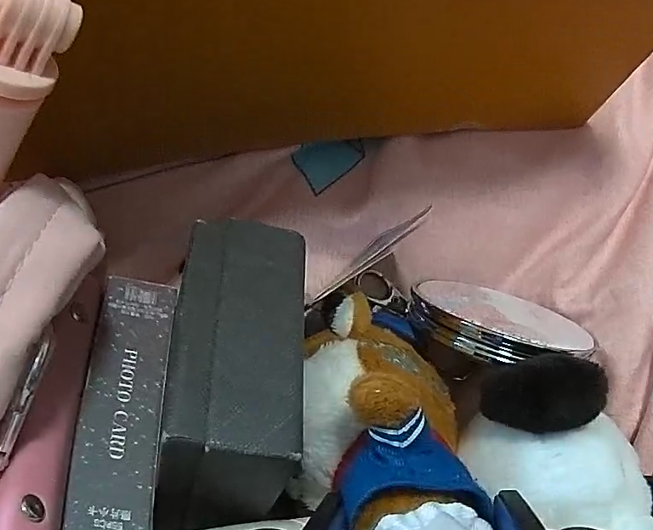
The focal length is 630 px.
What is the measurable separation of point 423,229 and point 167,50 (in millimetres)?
112

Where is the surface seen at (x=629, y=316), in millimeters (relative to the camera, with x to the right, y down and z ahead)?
(117, 18, 224)

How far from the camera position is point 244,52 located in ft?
0.570

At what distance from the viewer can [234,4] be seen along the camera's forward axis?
0.508 feet

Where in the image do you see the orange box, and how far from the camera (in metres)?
(253, 36), 0.169 metres

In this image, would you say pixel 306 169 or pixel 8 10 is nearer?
pixel 8 10

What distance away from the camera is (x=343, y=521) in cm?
12.1

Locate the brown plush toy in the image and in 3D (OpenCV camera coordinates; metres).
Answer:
(389, 400), at (0.015, 0.032, 0.146)

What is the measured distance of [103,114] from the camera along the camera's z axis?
0.590 feet

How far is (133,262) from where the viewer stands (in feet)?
0.681

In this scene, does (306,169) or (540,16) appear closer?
(540,16)

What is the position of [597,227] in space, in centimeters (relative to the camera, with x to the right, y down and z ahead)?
(10.6, -1.7, 23.5)

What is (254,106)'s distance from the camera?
0.200 meters

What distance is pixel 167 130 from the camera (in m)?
0.198

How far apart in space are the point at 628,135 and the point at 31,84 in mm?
241

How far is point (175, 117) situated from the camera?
19.3cm

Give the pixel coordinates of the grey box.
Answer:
[236,367]

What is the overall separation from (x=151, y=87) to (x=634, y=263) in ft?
0.619

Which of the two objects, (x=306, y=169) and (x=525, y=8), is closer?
(x=525, y=8)
